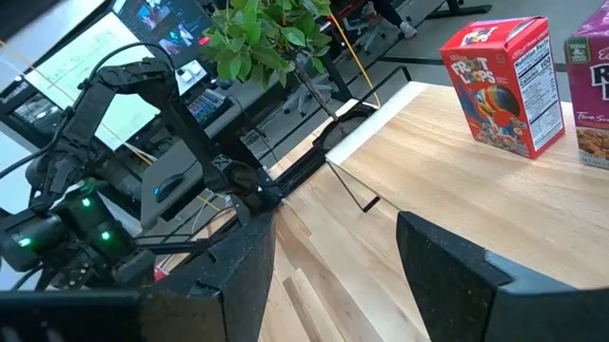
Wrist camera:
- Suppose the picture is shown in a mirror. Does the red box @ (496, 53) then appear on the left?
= yes
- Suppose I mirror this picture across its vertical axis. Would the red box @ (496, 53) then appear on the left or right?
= left
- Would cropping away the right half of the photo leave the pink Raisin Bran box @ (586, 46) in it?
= no
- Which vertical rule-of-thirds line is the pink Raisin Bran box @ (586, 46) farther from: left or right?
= left
